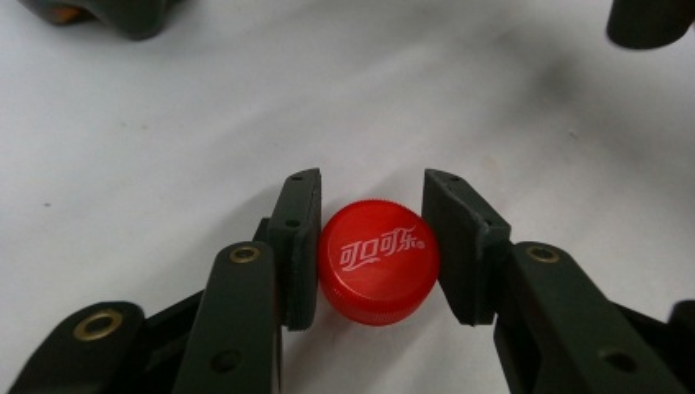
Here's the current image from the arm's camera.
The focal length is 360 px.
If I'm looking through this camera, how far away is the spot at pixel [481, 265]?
The distance from the camera to the spot at pixel [481, 265] is 8.1 cm.

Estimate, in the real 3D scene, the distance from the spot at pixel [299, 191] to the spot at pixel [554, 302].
The estimated distance from the spot at pixel [554, 302] to the spot at pixel [299, 191] is 6.2 cm.

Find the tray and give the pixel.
I can't spot any tray.

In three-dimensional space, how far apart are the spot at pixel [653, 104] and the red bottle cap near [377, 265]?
The estimated distance from the red bottle cap near [377, 265] to the spot at pixel [653, 104] is 23.3 cm.

